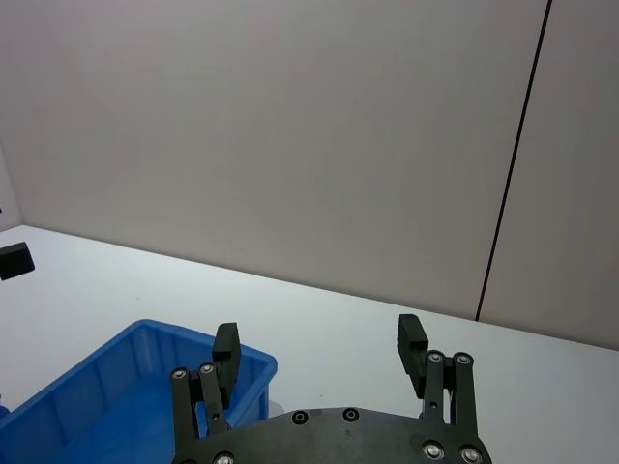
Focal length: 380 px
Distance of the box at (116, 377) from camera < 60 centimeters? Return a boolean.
true
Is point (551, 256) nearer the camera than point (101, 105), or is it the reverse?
point (551, 256)
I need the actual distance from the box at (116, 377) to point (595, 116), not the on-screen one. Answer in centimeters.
59.6 centimeters
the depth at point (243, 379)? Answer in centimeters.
39.6 centimeters
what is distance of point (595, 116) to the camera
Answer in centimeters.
42.2 centimeters
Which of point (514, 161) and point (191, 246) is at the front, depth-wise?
point (514, 161)
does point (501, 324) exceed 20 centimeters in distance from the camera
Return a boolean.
true
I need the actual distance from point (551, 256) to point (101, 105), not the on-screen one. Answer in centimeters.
75.1 centimeters
